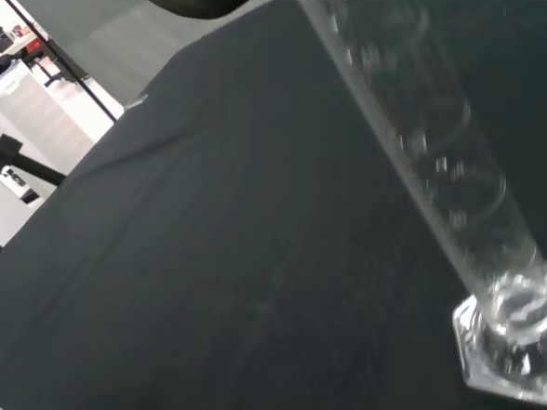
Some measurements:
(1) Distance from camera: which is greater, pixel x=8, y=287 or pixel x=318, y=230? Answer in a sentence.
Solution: Out of pixel x=8, y=287 and pixel x=318, y=230, the one further from the camera is pixel x=8, y=287.
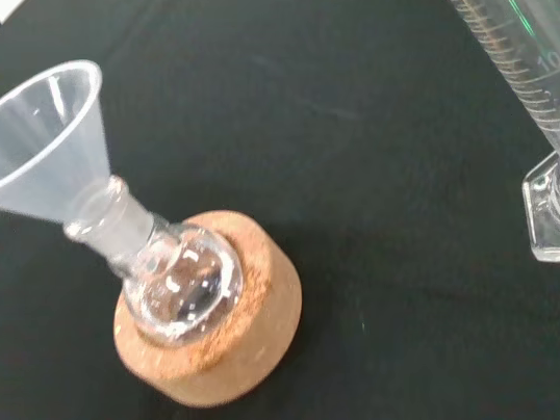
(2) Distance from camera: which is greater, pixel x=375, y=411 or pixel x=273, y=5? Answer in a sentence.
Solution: Out of pixel x=375, y=411 and pixel x=273, y=5, the one further from the camera is pixel x=273, y=5.
